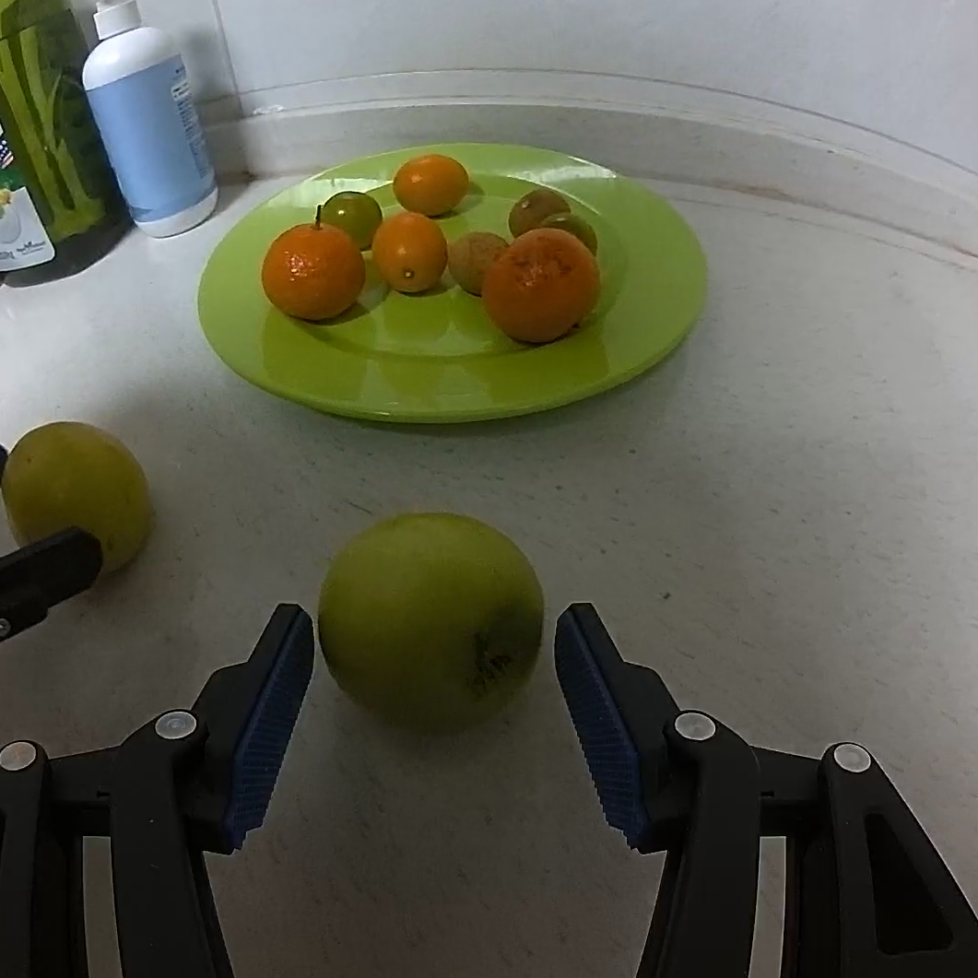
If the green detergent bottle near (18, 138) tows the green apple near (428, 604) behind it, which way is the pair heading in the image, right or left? Left
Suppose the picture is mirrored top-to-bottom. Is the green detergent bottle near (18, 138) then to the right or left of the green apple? Left
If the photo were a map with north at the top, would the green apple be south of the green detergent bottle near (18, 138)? Yes
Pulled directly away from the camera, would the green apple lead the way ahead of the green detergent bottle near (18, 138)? No
